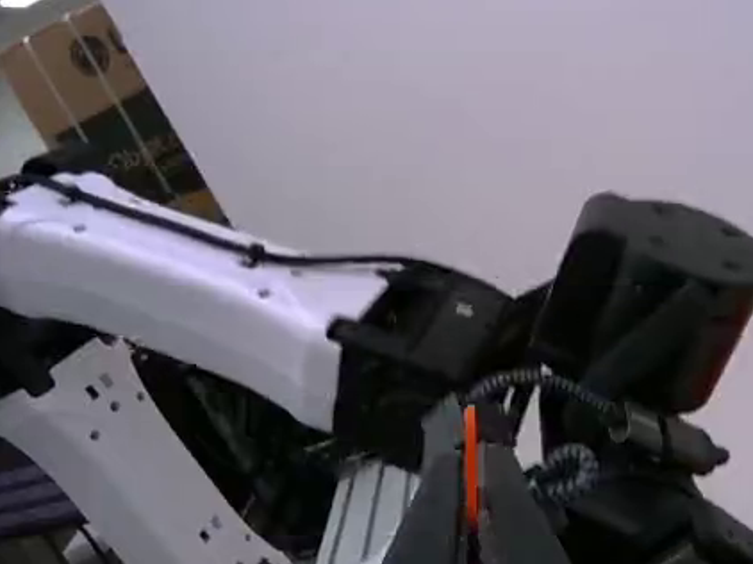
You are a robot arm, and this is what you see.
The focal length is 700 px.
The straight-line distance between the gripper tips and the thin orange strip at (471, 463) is 1 centimetre.
